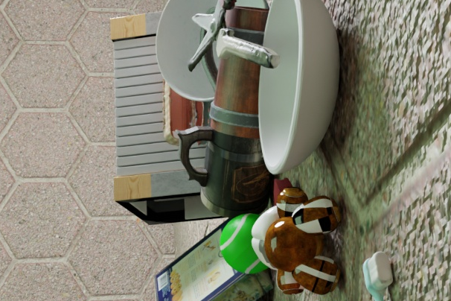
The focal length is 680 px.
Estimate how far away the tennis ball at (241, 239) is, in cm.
74.0
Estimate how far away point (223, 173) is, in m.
0.709
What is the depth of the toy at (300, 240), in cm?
56.3
